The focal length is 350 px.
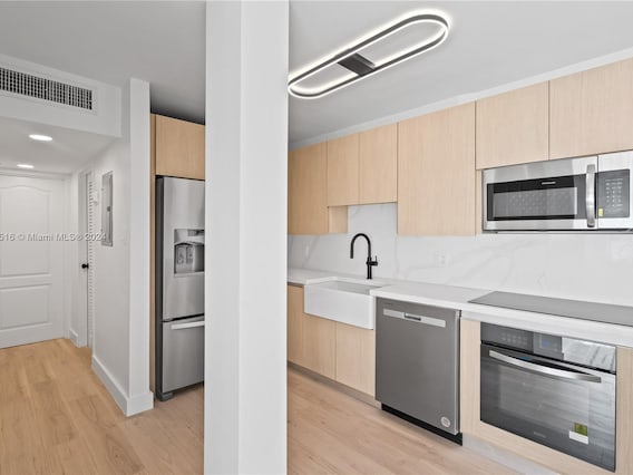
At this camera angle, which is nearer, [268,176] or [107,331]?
[268,176]

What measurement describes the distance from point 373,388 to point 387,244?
125 centimetres

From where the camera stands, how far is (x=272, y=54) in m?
1.46

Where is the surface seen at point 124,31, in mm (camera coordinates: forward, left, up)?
(1889, 1024, 1098)

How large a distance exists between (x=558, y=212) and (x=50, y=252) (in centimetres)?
524

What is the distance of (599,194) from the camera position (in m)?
1.95

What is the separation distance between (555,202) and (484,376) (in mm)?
1127

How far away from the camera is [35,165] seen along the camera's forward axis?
3.85 m

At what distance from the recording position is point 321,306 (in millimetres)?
2998

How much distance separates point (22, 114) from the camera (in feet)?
7.39

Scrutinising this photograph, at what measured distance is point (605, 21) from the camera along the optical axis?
173cm

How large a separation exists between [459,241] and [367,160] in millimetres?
1025

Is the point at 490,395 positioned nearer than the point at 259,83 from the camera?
No

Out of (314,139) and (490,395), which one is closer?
(490,395)

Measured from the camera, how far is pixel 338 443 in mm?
2247

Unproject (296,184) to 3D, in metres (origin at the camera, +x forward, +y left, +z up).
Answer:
(3.77, 0.21, 0.57)

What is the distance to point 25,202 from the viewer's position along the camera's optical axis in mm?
4152

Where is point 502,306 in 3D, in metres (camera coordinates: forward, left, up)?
(2.06, -1.09, -0.40)

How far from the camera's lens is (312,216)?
3.60 meters

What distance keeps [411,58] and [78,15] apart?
1.77 metres

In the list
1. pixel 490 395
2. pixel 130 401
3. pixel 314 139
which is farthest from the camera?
pixel 314 139

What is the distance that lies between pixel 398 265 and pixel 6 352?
432cm

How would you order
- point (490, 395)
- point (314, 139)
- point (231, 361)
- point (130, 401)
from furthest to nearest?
1. point (314, 139)
2. point (130, 401)
3. point (490, 395)
4. point (231, 361)
